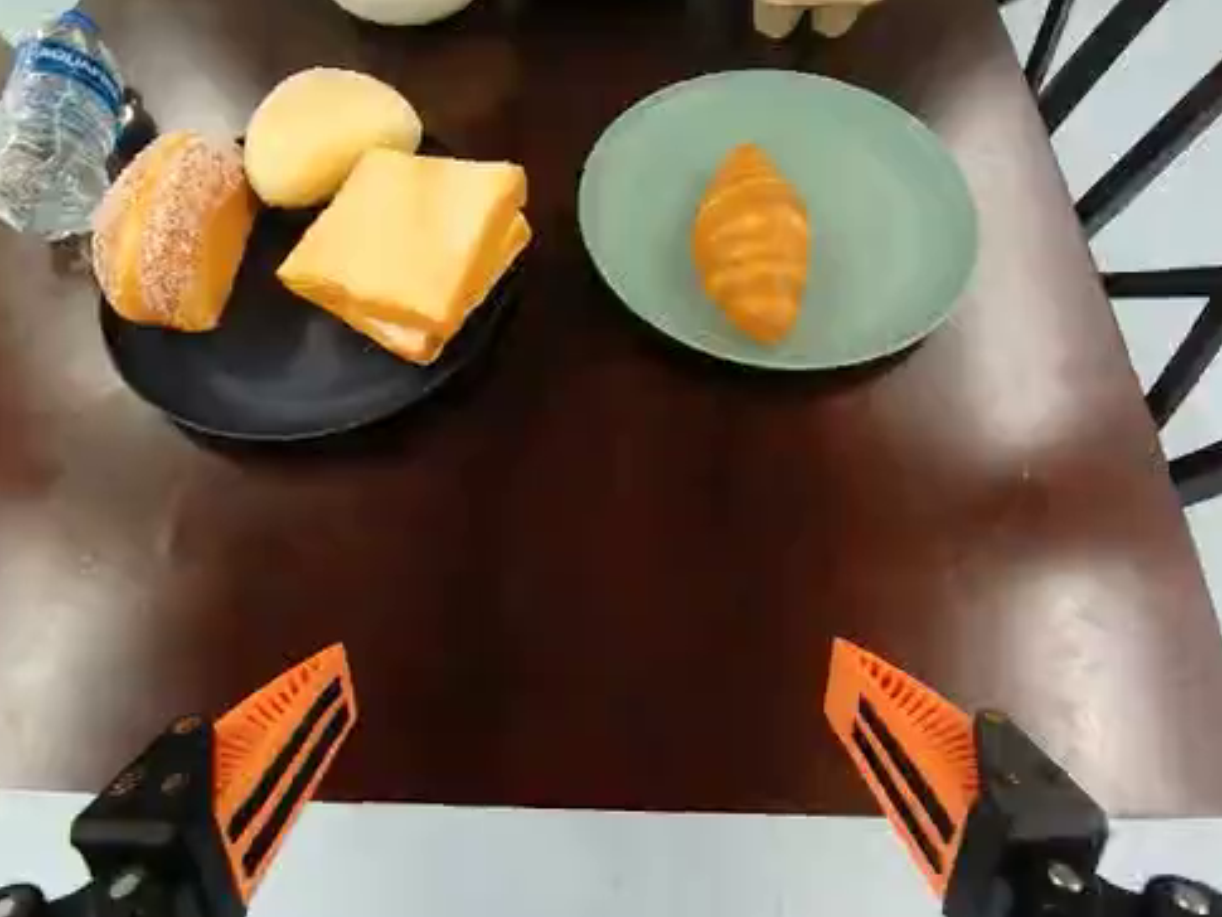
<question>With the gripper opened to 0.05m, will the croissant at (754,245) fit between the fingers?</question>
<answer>no</answer>
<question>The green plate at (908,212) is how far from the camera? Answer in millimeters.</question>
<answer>Seen from the camera, the green plate at (908,212) lies at a depth of 393mm.</answer>
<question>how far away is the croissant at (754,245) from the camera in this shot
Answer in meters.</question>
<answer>The range from the camera to the croissant at (754,245) is 0.343m.</answer>
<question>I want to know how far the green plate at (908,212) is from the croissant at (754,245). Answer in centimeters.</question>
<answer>A string stretched from the green plate at (908,212) to the croissant at (754,245) would measure 13.4cm.</answer>
